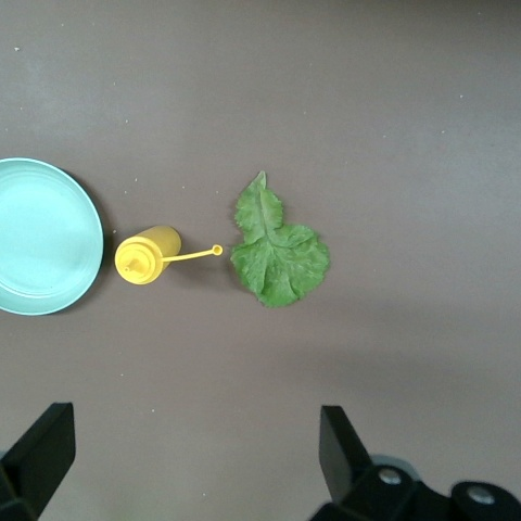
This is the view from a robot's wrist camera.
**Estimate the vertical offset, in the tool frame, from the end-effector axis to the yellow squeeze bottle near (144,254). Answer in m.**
0.040 meters up

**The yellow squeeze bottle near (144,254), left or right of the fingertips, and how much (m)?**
0.065 meters left

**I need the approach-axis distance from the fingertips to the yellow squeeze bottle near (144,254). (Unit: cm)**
about 23.7 centimeters

